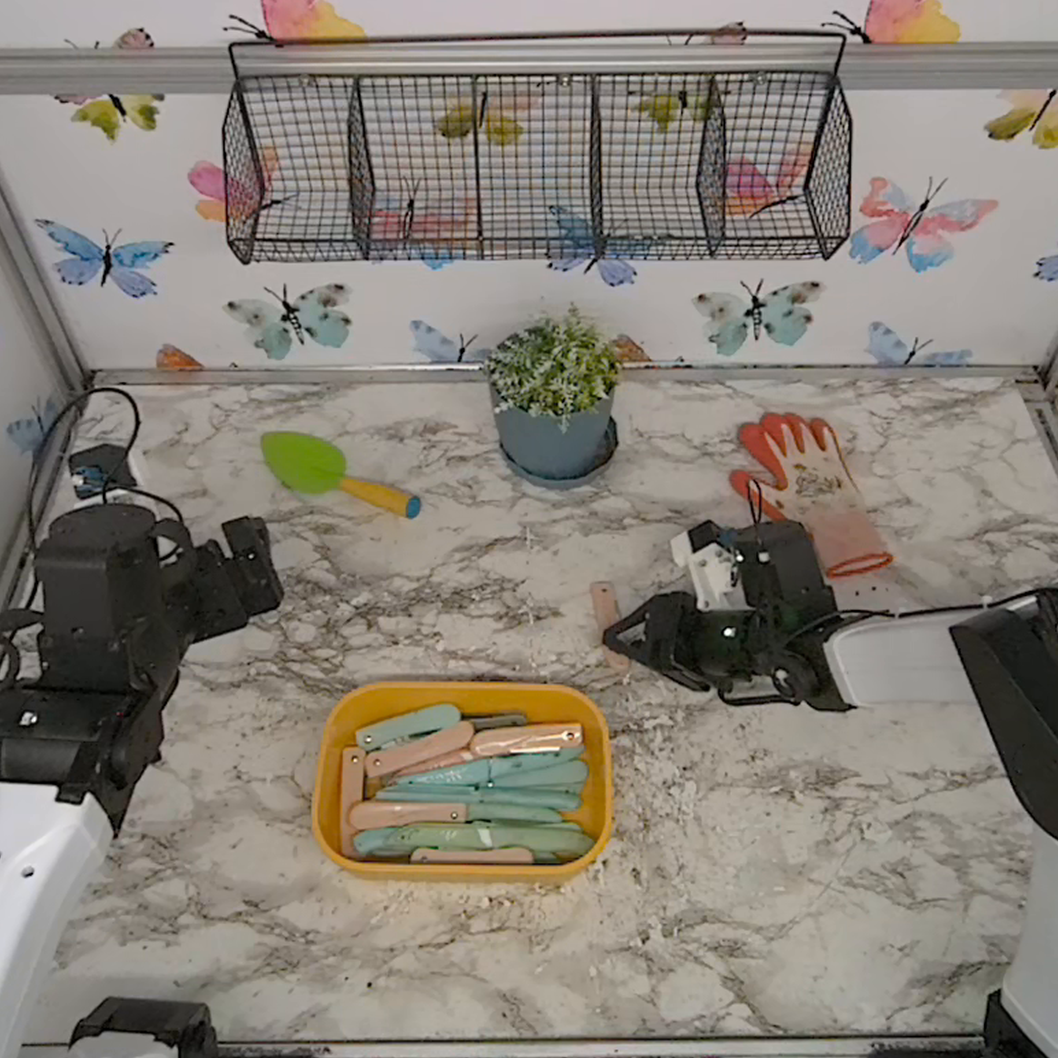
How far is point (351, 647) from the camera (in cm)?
100.6
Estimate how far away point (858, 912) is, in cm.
85.0
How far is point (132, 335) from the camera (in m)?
1.229
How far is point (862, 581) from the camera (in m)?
1.050
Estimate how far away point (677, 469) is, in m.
1.152
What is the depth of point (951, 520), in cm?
110.5
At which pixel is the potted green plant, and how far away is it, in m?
(554, 378), 1.010 m
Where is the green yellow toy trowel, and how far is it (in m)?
(310, 462), 1.161 m
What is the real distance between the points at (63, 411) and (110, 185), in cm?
32.2
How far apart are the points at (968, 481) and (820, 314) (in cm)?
25.5
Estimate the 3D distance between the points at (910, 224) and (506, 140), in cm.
46.6
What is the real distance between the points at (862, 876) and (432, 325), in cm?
74.8
